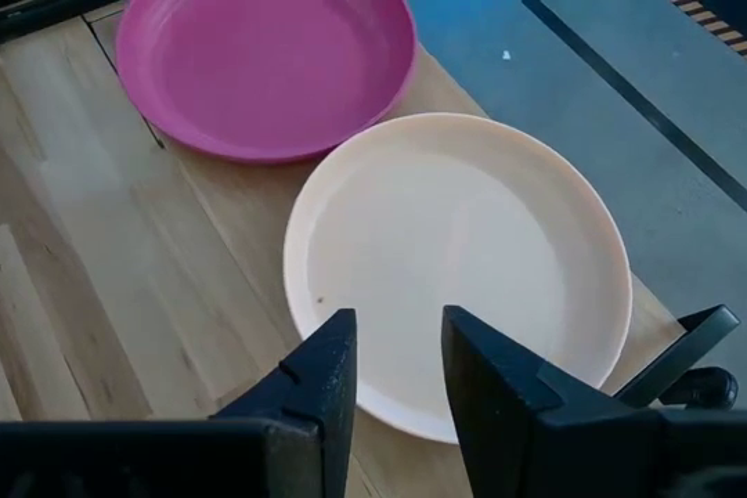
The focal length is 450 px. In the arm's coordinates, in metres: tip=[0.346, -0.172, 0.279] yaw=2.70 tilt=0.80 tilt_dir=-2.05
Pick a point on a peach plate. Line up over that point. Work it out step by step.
Peach plate: pixel (461, 263)
Spot straight below the gripper: (368, 393)
Offset right in the image ≈ 0.057 m
Offset up in the image ≈ 0.076 m
Image right, in the arm's axes = (cos(yaw), sin(yaw)) = (cos(2.70), sin(2.70)) = (-0.904, 0.427)
Image up, in the arm's axes = (-sin(yaw), cos(yaw)) = (-0.427, -0.904)
Move = offset right * image right + offset up * image up = 0.057 * (-0.904, 0.427) + 0.076 * (-0.427, -0.904) = (-0.084, -0.044) m
Goal = tip + move = (0.346, -0.172) + (-0.084, -0.044) = (0.262, -0.216) m
Length of the move = sqrt((-0.084)^2 + (-0.044)^2) = 0.095 m
Already lined up (within 0.02 m)? 0.095 >= 0.02, so no
